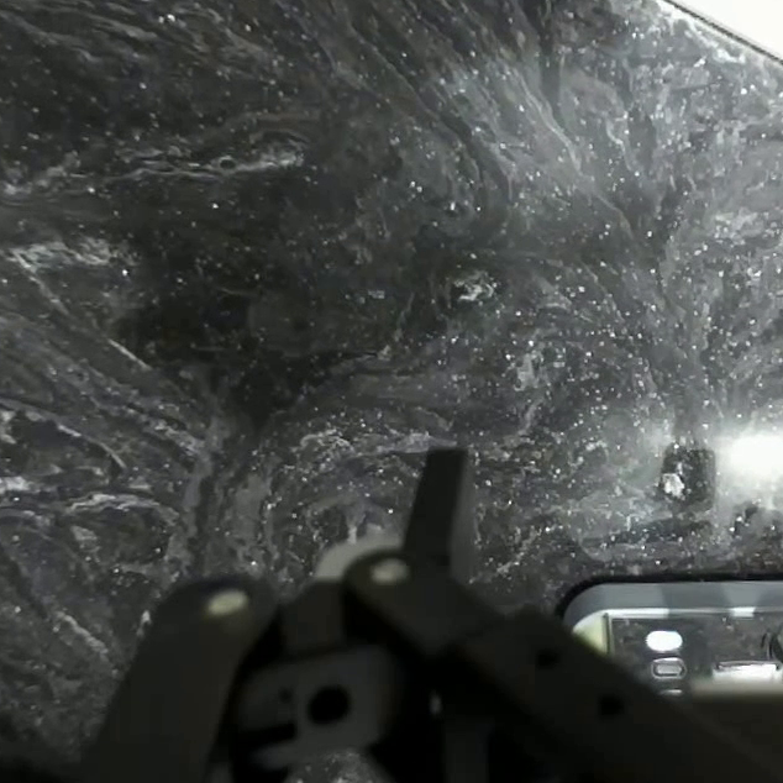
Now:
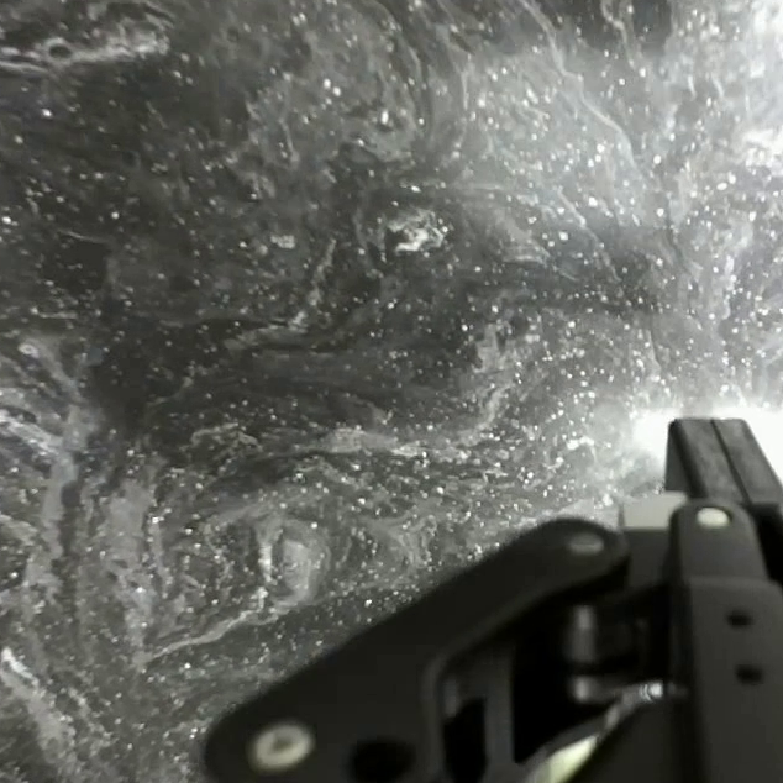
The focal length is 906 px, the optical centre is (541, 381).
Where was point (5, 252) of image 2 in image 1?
[176, 303]
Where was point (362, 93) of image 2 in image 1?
[437, 190]
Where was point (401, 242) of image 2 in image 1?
[463, 294]
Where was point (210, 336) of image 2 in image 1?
[320, 364]
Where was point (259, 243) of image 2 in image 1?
[359, 296]
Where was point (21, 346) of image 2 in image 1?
[181, 372]
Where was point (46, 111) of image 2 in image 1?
[214, 205]
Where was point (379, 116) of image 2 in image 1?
[449, 206]
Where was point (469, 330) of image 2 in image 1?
[512, 358]
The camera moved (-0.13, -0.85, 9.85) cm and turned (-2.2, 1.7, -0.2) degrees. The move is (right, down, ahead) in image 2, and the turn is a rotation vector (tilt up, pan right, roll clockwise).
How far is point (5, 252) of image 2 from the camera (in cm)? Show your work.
Match in image 1: (176, 303)
Lens distortion: small
Without the rotation = (176, 303) rotated by (2.2, -1.7, 0.2) degrees = (143, 265)
Disparity in x = 143 - 5 = 138 px
Pixels from centre = 143 - 541 = -398 px
Depth = (focal length × move right - pixels from centre × move ahead) / disparity = (906 × (-0.13) - (-398) × 9.85) / 138 = (-117.78 - (-3920.3)) / 138 = 3802.52 / 138 = 27.6 cm
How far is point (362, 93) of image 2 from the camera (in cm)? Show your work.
Match in image 1: (437, 190)
Lens distortion: small
Without the rotation = (437, 190) rotated by (2.2, -1.7, 0.2) degrees = (409, 152)
Disparity in y = 152 - 93 = 59 px
Pixels from centre = 152 - 381 = -229 px
Depth = (focal length × move down - pixels from centre × move ahead) / disparity = (906 × (-0.85) - (-229) × 9.85) / 59 = (-770.1 - (-2255.65)) / 59 = 1485.55 / 59 = 25.2 cm
